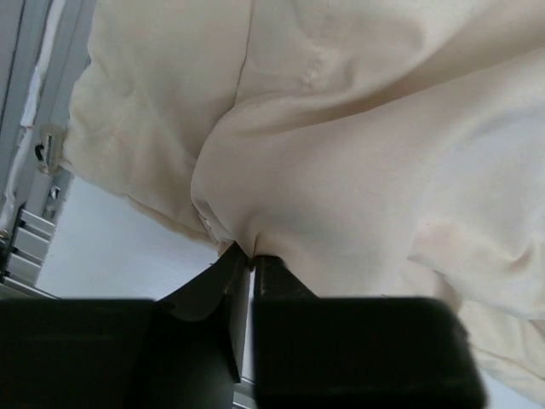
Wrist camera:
what depth is the surface at (444, 279) at
Reply in plain English.
Maybe 7.1 inches.

Compared with the surface at (29, 224), is the surface at (390, 146) farther from the camera? (Y/N)
N

What's the distance from my viewpoint to the surface at (277, 292)? Reply in plain English.
Roughly 3.3 inches from the viewpoint.

What's the range from the camera to the surface at (29, 56)? Reply in plain English.
The camera is 7.6 inches from the surface at (29, 56).

Let me know the depth of the surface at (238, 270). Reply in plain English.
Depth: 4.1 inches.

Estimate the distance that separates the surface at (29, 224) and the surface at (277, 292). Reply in plain English.
Around 8.5 inches.

How far from the camera would you say the surface at (135, 43) is? Reply in plain English.
5.3 inches or so.

